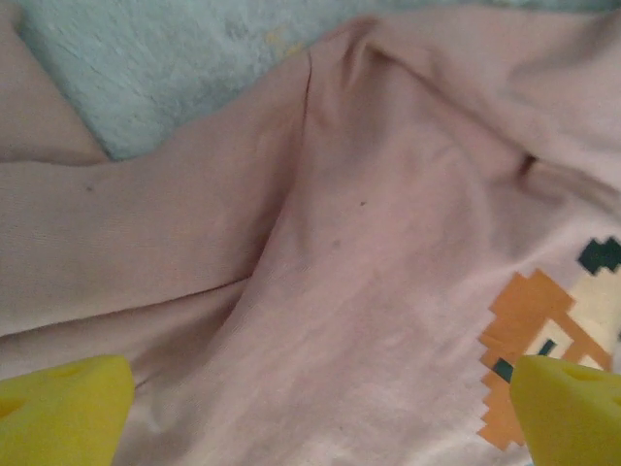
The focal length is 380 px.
Which is the more faraway one, point 528,375 or point 237,194?

point 237,194

What distance is point 400,132 from the camera at?

6.1 in

distance from point 400,132 to point 317,42?

1.9 in

